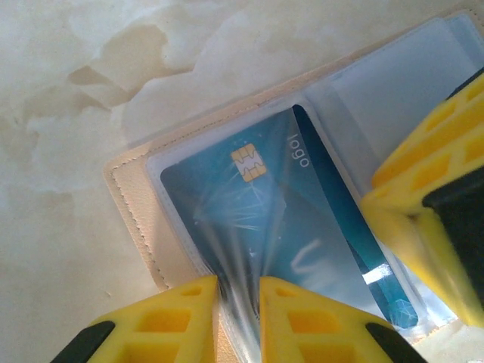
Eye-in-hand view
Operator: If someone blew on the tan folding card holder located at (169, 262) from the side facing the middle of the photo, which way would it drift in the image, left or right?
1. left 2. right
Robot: 1. left
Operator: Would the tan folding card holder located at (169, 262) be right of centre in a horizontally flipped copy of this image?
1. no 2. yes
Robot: 2. yes
